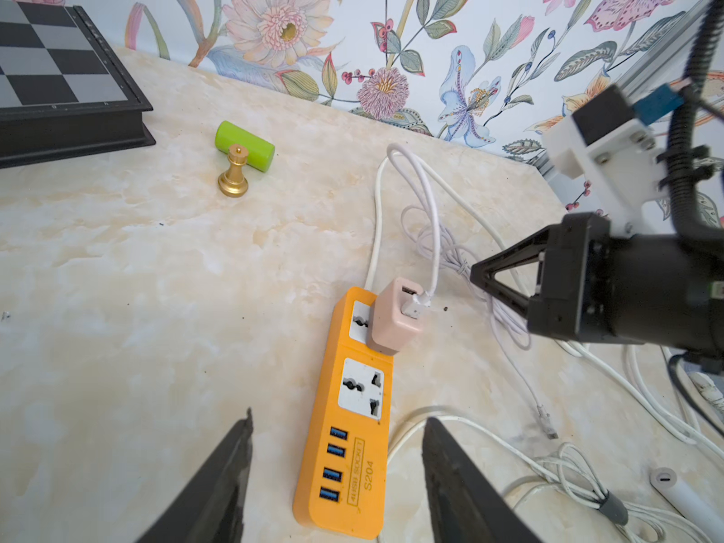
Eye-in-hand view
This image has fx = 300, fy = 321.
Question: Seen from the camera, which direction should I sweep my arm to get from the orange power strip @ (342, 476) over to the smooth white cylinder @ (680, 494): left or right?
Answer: right

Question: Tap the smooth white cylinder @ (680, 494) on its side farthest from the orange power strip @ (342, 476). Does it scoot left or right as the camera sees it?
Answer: left

